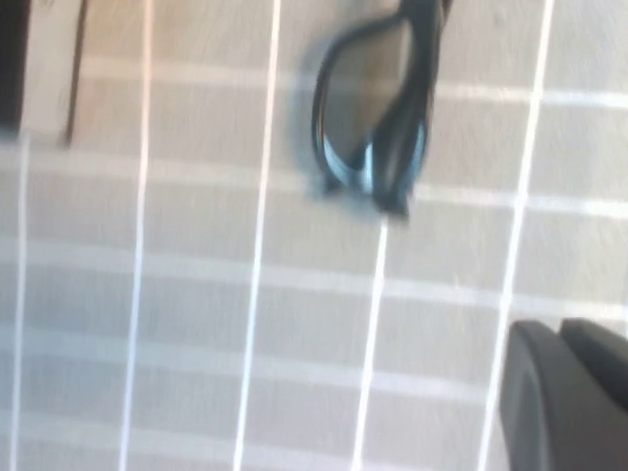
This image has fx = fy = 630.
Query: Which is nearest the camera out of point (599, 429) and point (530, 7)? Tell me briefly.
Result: point (599, 429)
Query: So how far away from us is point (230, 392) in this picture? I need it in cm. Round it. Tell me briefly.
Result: Roughly 26 cm from the viewpoint.
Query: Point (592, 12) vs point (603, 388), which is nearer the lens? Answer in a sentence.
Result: Point (603, 388) is nearer.
